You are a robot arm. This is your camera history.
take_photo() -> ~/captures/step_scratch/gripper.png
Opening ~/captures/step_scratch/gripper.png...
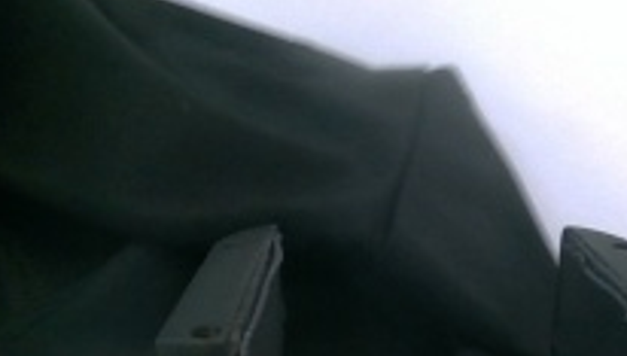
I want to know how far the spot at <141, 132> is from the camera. 17.0 centimeters.
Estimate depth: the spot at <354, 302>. 13.9 centimeters.
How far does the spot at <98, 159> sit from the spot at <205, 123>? 2.7 centimeters.
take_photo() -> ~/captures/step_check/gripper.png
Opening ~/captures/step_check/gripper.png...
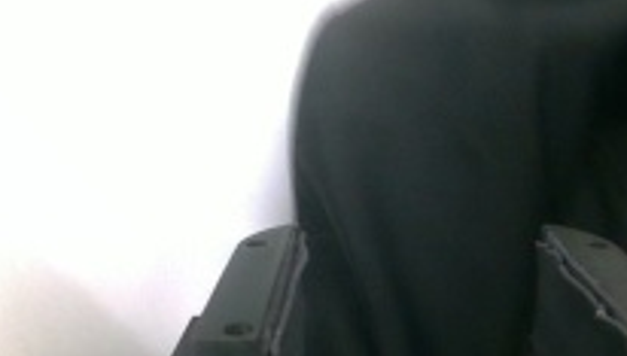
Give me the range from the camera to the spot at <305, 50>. 21.9 centimeters.
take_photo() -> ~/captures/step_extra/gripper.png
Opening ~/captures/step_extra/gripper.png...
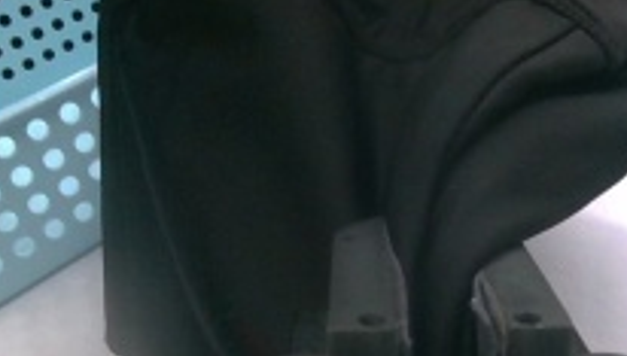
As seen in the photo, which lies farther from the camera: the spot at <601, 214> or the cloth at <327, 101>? The spot at <601, 214>.
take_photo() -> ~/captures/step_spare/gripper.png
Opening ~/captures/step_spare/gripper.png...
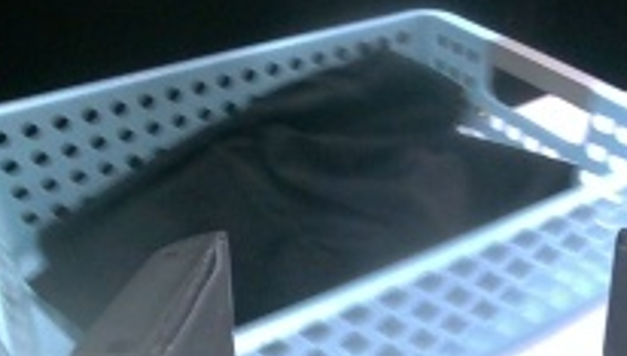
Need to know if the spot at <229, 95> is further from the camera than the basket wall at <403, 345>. Yes.
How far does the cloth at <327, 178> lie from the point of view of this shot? 37.2 centimeters.
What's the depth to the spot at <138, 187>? 37.2 centimeters.
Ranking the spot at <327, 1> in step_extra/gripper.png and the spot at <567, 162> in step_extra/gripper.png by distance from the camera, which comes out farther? The spot at <327, 1> in step_extra/gripper.png.
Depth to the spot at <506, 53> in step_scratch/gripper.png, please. 21.9 centimeters.
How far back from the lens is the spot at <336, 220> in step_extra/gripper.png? 13.2 centimeters.
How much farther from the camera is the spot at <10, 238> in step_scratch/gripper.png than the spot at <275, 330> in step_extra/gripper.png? 2.3 centimeters.
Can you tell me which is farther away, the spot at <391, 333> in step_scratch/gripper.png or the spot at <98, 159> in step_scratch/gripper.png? The spot at <98, 159> in step_scratch/gripper.png.
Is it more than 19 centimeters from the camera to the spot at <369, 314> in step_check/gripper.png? No.
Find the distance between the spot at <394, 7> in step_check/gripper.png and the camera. 22.6 centimeters.
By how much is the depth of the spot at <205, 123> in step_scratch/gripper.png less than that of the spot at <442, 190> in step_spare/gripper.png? 18.8 centimeters.
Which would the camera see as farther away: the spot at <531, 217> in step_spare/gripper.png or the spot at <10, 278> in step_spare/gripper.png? The spot at <10, 278> in step_spare/gripper.png.
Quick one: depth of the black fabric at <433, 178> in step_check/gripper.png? 17.5 centimeters.
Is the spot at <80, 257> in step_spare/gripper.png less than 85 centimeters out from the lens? Yes.
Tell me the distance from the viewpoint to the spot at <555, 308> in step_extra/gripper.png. 7.9 centimeters.
